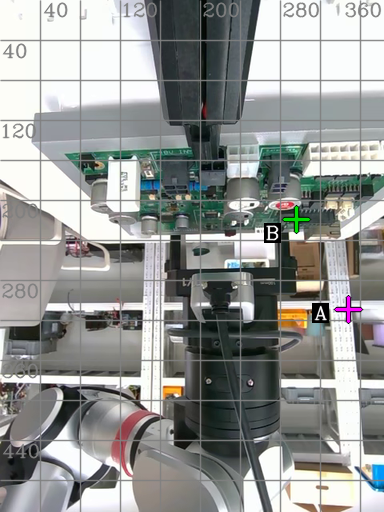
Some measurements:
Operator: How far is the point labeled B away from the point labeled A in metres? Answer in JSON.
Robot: {"estimate_m": 2.29}
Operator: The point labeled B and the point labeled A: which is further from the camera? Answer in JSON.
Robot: {"estimate": "point labeled A"}
